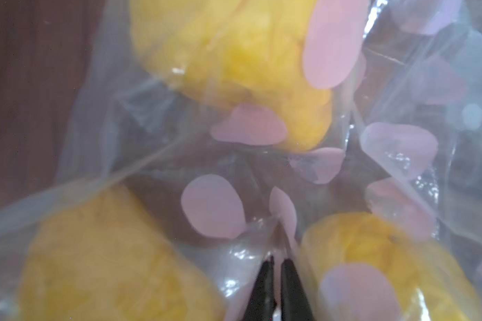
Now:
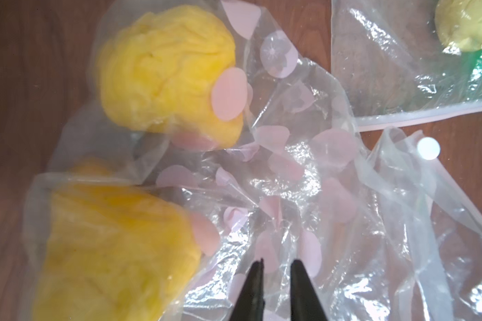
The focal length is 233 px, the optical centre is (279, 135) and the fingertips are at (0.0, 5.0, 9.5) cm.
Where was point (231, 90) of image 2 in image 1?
[343, 29]
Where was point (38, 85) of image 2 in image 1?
[50, 21]
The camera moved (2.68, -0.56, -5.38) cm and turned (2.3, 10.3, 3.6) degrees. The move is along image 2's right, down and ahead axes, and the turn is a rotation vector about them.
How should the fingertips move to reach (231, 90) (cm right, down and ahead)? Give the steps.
Match in image 1: (343, 29)
Lens distortion: small
Without the rotation = (343, 29) rotated by (-2.3, -10.3, -3.6) degrees = (293, 41)
Disparity in x = 293 − 231 = 62 px
Pixels from centre = 293 − 279 = 14 px
Depth = (focal length × move right − pixels from centre × move ahead) / disparity = (233 × 2.68 − 14 × (-5.38)) / 62 = (624.44 − (-75.32)) / 62 = 699.76 / 62 = 11.3 cm
Right of the camera = (x − centre x) × depth / focal length = (231 − 279) × 11.3 / 233 = -2.3 cm
Down from the camera = (y − centre y) × depth / focal length = (90 − 135) × 11.3 / 233 = -2.2 cm
Offset = (right, down, depth) − fingertips = (-2.3, -2.2, 11.3) − (0.0, 5.0, 9.5) = (-2.3, -7.2, 1.8) cm
Would the fingertips close on that exact spot? no
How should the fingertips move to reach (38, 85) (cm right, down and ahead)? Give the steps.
Match in image 1: (50, 21)
Lens distortion: small
Without the rotation = (50, 21) rotated by (-2.3, -10.3, -3.6) degrees = (-54, 26)
Disparity in x = -54 − 38 = -92 px
Pixels from centre = -54 − 279 = -333 px
Depth = (focal length × move right − pixels from centre × move ahead) / disparity = (233 × 2.68 − (-333) × (-5.38)) / (-92) = (624.44 − 1791.54) / (-92) = -1167.1 / (-92) = 12.7 cm
Right of the camera = (x − centre x) × depth / focal length = (38 − 279) × 12.7 / 233 = -13.1 cm
Down from the camera = (y − centre y) × depth / focal length = (85 − 135) × 12.7 / 233 = -2.7 cm
Offset = (right, down, depth) − fingertips = (-13.1, -2.7, 12.7) − (0.0, 5.0, 9.5) = (-13.1, -7.7, 3.2) cm
Would the fingertips close on that exact spot? no
